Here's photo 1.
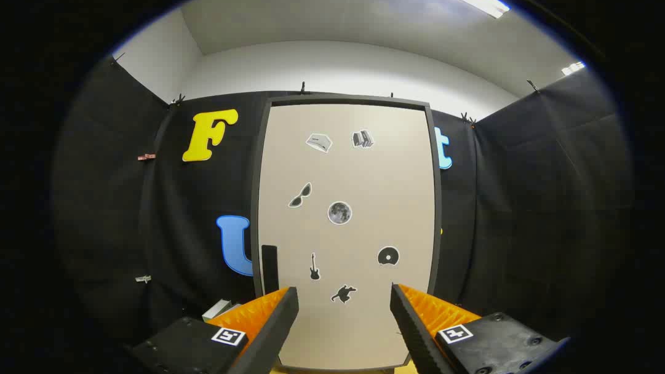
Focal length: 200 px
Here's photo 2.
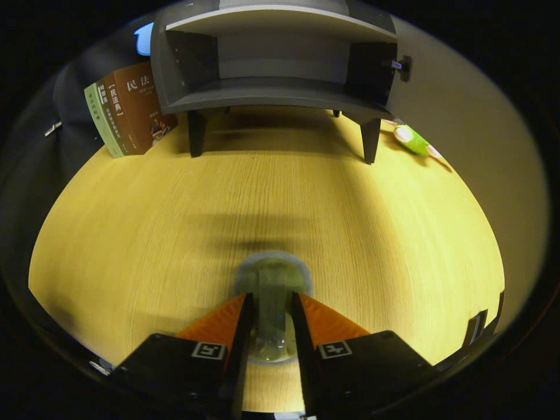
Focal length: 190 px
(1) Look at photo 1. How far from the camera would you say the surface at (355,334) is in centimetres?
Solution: I'd estimate 32.4 centimetres.
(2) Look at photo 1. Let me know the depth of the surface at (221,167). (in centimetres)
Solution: 79.9 centimetres from the camera.
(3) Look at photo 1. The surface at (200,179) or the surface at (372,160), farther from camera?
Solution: The surface at (200,179), I'd say.
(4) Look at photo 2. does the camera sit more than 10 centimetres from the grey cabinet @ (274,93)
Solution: yep
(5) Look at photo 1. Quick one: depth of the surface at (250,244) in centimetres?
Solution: It's roughly 76.5 centimetres from the lens.
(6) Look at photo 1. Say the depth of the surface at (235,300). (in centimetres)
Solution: 72.2 centimetres, roughly.
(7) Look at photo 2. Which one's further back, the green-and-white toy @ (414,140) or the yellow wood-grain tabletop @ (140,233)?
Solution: The green-and-white toy.
